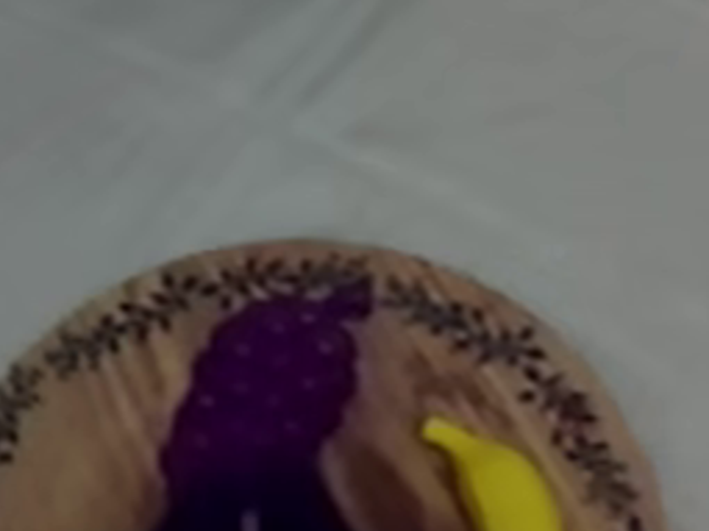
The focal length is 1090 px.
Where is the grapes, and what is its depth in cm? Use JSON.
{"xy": [268, 385], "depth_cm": 43.1}
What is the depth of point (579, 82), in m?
0.525
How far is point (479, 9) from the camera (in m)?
0.552
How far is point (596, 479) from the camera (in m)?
0.425
